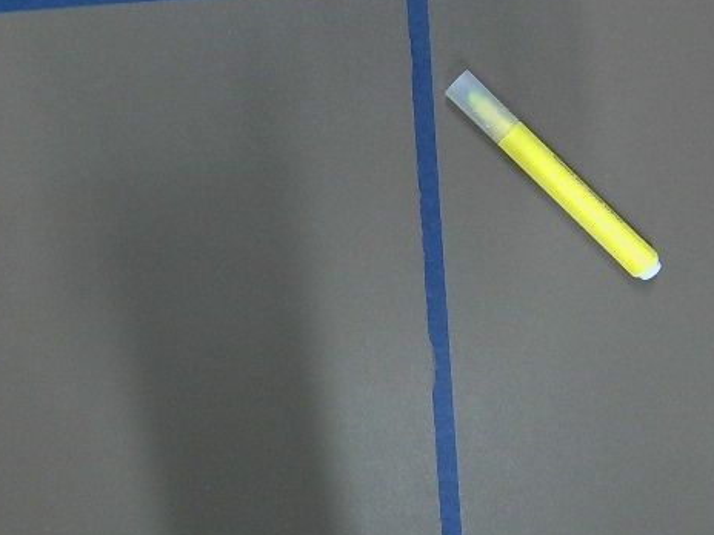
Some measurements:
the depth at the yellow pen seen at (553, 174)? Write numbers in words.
thirty-three centimetres
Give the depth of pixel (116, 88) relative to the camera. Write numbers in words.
thirty-five centimetres
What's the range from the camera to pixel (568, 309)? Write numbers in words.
thirty-five centimetres
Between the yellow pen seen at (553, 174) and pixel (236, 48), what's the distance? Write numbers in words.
seventeen centimetres
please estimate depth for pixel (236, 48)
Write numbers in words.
thirty-five centimetres
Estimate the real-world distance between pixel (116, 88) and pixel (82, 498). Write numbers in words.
twenty-one centimetres
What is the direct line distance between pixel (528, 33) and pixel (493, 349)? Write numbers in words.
sixteen centimetres
